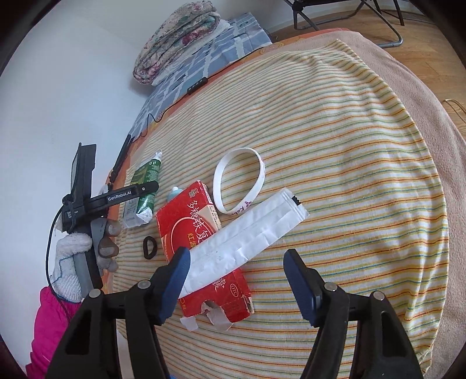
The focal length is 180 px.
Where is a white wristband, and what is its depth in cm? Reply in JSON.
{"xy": [245, 203], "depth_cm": 17.4}
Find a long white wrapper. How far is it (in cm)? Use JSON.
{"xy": [267, 221], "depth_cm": 13.7}
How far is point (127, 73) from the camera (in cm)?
97.7
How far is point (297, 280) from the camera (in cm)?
8.5
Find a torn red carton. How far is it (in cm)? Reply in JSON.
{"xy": [188, 219], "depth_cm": 18.8}
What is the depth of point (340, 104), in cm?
14.6
